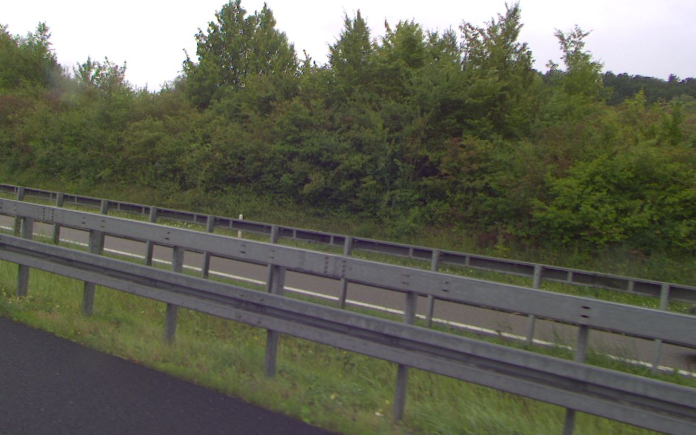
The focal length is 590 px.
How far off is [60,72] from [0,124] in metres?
6.63

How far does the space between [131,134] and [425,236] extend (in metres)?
18.3

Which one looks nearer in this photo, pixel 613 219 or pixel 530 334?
pixel 530 334

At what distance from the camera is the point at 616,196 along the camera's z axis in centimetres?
2008

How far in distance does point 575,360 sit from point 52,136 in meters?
34.4

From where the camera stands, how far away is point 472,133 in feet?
79.0

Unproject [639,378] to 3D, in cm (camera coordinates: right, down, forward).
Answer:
(324, 172, 682)

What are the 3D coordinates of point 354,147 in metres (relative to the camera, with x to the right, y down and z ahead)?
(0.24, -2.81, 24.45)

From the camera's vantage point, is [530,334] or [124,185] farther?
[124,185]

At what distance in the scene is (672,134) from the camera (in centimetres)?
2122

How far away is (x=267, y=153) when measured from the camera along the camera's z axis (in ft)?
84.7

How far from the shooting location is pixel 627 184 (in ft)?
66.3

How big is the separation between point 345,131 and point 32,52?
30487 millimetres

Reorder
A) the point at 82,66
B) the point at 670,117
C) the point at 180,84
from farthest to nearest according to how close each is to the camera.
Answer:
the point at 82,66
the point at 180,84
the point at 670,117

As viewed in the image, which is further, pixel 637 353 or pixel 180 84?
pixel 180 84

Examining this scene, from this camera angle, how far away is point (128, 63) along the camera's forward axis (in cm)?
3896

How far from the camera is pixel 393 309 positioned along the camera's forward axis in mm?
9826

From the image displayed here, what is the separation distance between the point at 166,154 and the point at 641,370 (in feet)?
84.7

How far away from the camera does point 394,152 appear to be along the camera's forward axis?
2397 centimetres

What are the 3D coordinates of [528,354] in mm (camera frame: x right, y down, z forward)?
(2189, 1604, 7358)

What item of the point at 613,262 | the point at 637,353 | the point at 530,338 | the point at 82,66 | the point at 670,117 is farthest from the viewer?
the point at 82,66

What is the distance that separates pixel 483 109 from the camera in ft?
81.3

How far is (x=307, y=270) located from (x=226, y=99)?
25.5m
